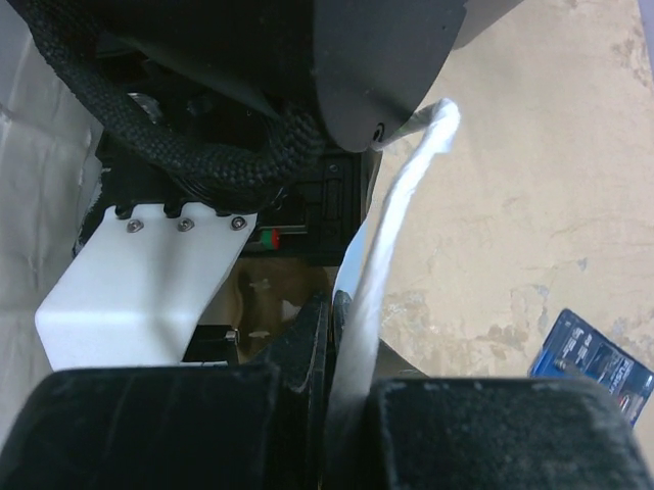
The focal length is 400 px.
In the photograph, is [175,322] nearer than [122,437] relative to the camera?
No

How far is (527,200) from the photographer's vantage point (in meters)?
0.493

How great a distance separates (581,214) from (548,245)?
65mm

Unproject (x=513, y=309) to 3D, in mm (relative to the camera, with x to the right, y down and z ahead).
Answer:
(221, 73, 496)

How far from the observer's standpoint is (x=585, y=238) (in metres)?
0.519

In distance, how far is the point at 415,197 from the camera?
0.456 m

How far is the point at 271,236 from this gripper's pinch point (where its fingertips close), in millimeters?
35

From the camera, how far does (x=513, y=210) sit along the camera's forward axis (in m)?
0.489

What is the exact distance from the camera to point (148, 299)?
127 millimetres

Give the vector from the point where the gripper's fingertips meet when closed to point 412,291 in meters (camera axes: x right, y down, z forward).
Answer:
(0.090, 0.028, 0.311)

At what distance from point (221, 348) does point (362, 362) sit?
0.071m

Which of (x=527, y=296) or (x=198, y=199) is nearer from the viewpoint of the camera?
(x=198, y=199)

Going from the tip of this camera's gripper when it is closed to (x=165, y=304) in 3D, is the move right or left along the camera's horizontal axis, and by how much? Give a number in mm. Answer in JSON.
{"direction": "left", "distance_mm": 52}

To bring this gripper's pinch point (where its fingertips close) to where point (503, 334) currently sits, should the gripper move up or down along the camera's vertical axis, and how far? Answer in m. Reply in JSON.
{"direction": "down", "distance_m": 0.085}

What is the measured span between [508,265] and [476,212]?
0.259 ft

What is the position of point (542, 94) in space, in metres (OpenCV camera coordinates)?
(0.256, -0.194, 0.491)

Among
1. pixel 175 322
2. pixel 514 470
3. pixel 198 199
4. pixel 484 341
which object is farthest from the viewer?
pixel 484 341

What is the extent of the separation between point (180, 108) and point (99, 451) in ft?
0.389

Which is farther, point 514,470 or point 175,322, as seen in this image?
point 175,322

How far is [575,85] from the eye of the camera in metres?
0.504

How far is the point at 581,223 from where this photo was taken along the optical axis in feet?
1.693

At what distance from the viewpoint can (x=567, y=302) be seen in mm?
516

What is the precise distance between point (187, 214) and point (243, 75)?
9.7 centimetres

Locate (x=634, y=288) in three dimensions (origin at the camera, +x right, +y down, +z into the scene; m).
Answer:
(0.409, 0.051, 0.543)

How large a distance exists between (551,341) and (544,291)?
66 mm

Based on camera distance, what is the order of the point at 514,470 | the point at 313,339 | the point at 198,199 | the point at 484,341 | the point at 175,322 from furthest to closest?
the point at 484,341 → the point at 198,199 → the point at 175,322 → the point at 313,339 → the point at 514,470

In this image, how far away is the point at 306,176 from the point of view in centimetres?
17.3
